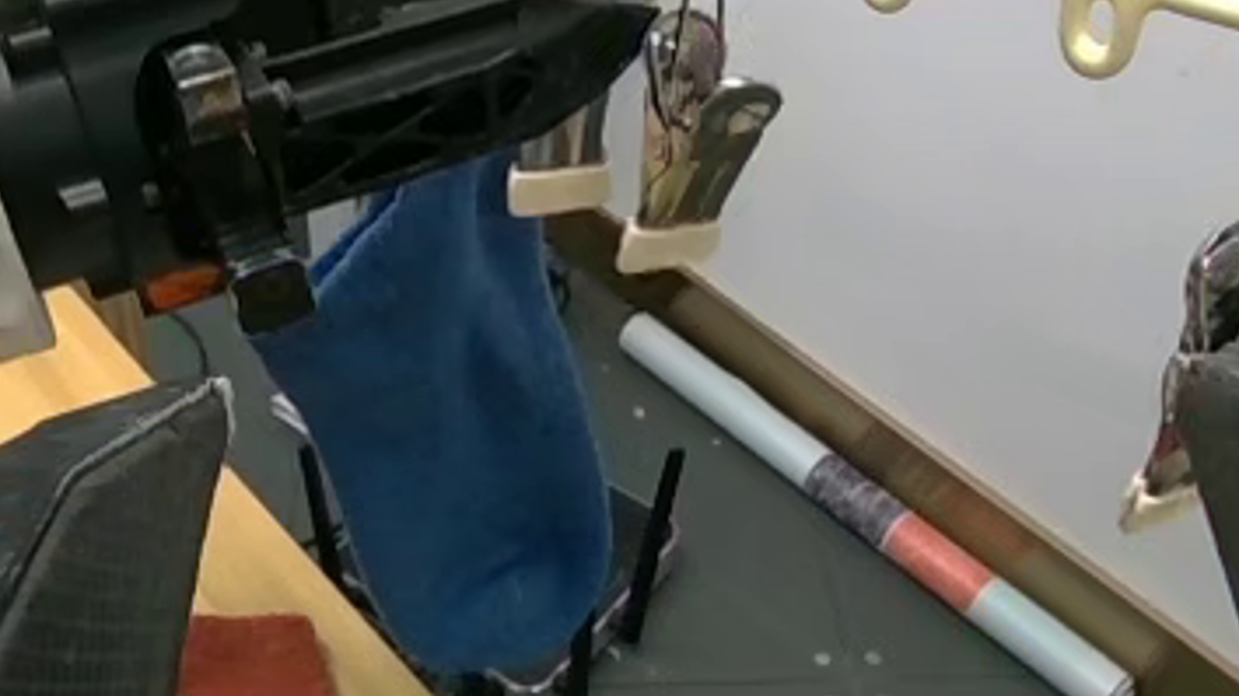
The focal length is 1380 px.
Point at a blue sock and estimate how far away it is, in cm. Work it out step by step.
Position in the image: (428, 375)
Endpoints: (332, 486), (575, 377)
Size in the image = sqrt((575 - 332)^2 + (486 - 377)^2) = 266 px
True size: about 6.7 cm
Distance = focal length * true size / size in the image = 1380 * 6.7 / 266 = 34.8 cm
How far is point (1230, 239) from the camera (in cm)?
19.4
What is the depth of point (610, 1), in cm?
23.4
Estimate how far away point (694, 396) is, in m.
1.427
